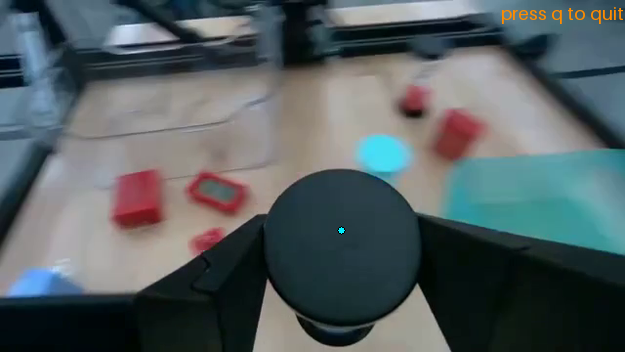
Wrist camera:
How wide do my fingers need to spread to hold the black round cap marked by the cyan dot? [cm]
4.4 centimetres
